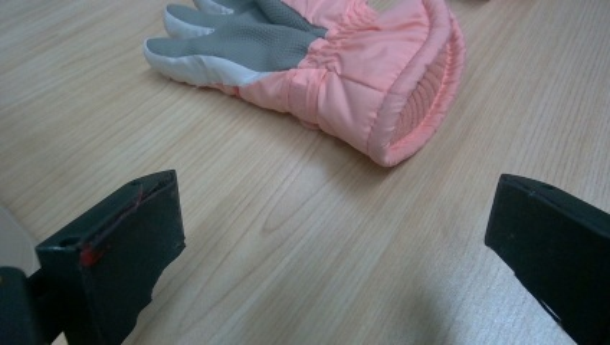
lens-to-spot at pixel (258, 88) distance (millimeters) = 174
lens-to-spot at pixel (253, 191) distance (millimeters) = 152
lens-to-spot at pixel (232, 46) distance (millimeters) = 183
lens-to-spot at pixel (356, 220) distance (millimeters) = 138
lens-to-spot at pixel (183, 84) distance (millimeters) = 212
